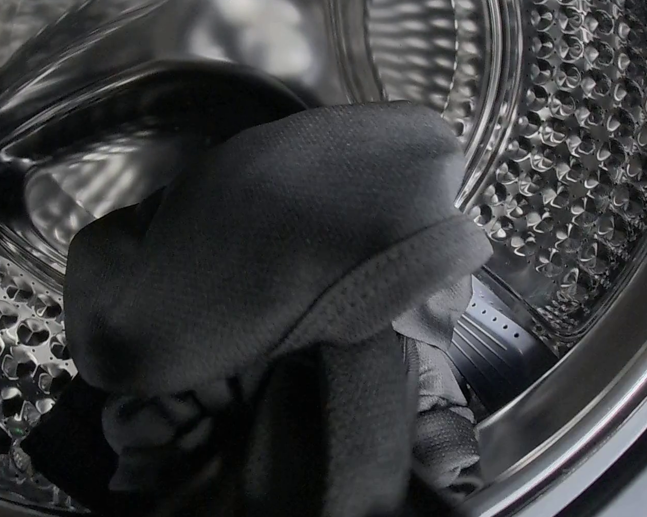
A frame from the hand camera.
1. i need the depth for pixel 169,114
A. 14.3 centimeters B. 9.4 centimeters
A
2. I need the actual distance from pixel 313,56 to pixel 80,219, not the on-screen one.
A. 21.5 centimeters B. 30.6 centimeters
A
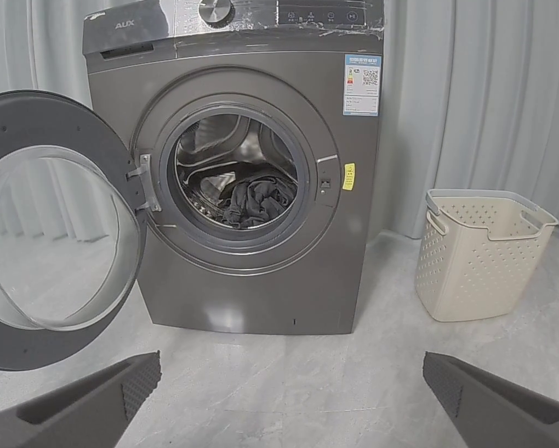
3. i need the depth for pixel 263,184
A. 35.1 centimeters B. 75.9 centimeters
B
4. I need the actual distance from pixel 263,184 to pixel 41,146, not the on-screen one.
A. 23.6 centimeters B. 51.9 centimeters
B
